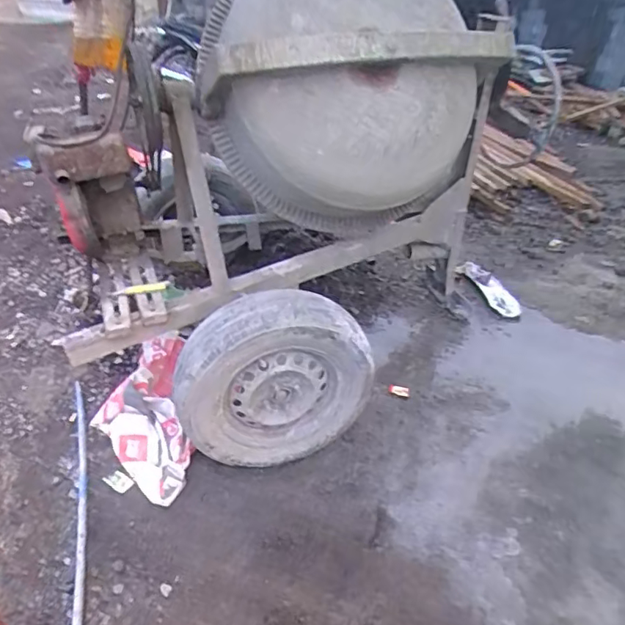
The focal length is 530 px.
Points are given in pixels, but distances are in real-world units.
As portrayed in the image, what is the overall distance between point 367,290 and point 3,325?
5.304ft

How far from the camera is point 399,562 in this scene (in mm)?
1432

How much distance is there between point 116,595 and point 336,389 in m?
0.793

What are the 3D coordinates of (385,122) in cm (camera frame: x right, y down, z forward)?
(20.7, -53.8, 150.8)

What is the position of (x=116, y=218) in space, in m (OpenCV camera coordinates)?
(-0.612, -0.291, 1.656)

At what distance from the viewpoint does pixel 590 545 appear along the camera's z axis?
152.3 cm

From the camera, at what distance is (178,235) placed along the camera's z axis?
2.028m

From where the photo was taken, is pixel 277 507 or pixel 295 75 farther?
pixel 277 507

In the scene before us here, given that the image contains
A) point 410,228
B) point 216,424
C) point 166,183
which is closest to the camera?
point 216,424

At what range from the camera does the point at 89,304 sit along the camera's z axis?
215.4cm

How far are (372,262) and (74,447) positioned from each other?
5.485 ft

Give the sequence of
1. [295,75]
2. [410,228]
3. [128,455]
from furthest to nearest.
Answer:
[410,228] → [128,455] → [295,75]

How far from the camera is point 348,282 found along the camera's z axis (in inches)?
99.07

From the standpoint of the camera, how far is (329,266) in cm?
193.3

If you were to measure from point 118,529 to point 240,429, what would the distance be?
42.1cm

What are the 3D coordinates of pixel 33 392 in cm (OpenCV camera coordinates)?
(-96.9, 27.6, 184.4)

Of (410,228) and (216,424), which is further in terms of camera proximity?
(410,228)

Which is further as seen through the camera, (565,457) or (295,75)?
(565,457)

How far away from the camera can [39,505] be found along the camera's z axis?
1.481m

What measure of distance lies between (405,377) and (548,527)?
751mm

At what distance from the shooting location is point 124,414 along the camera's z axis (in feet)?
5.652

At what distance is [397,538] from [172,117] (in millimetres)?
1362

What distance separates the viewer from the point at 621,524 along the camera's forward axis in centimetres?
159.0
